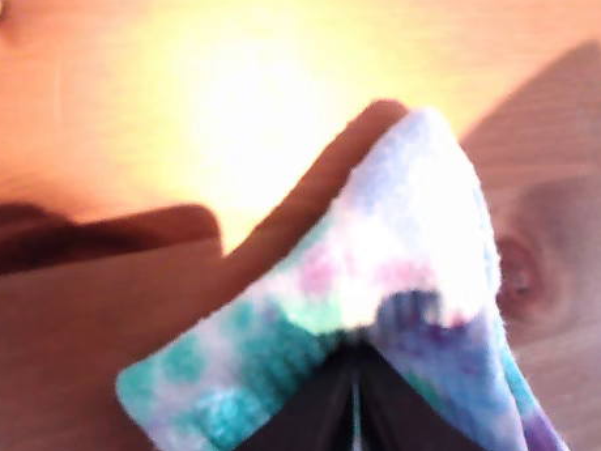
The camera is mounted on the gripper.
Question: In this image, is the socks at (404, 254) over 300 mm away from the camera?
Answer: no

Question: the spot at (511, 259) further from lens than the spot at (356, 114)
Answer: yes

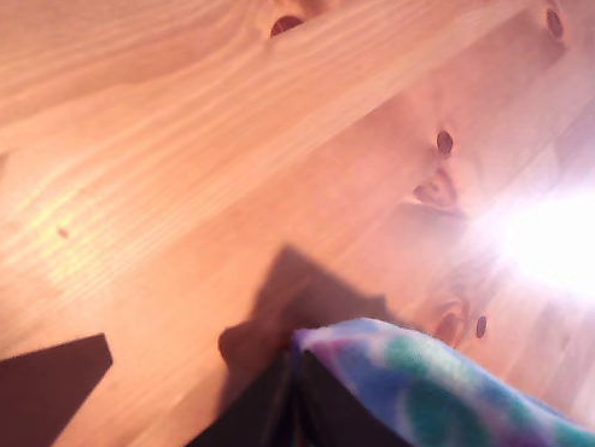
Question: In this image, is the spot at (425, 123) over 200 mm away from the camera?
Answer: yes

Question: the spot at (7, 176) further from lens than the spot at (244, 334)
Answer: no

